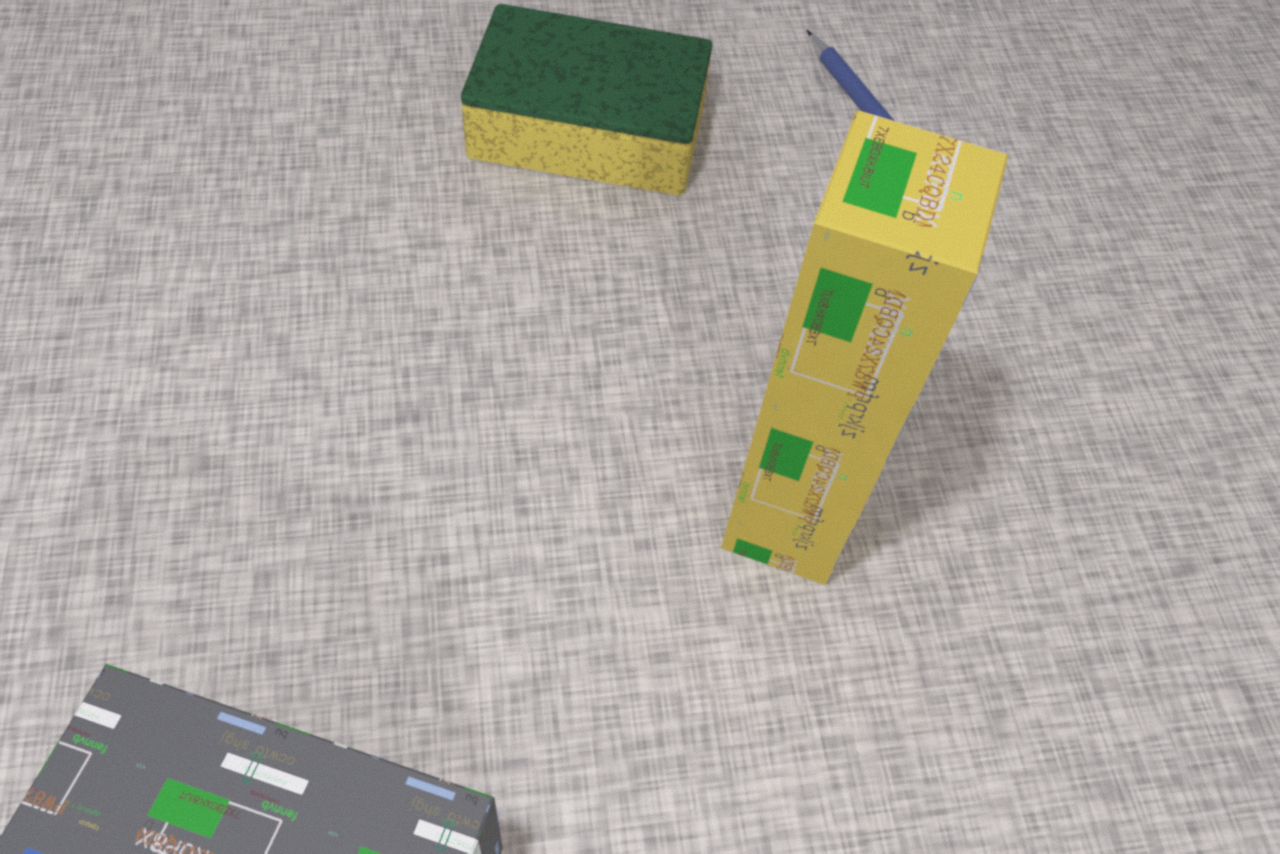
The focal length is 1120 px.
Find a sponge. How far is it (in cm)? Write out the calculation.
Position in the image: (586, 98)
Endpoints: (467, 77), (700, 118)
Apparent size = sqrt((700 - 467)**2 + (118 - 77)**2) = 237 px
Real size ~ 11.3 cm
Distance from the camera = focal length * real size / apparent size = 1120 * 11.3 / 237 = 53.4 cm
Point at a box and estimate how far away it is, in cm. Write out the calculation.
Position in the image: (861, 335)
Endpoints: (783, 330), (929, 373)
Apparent size = sqrt((929 - 783)**2 + (373 - 330)**2) = 152 px
Real size ~ 4.4 cm
Distance from the camera = focal length * real size / apparent size = 1120 * 4.4 / 152 = 32.4 cm
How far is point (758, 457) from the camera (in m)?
0.389
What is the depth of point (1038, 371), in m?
0.513
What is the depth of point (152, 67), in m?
0.581
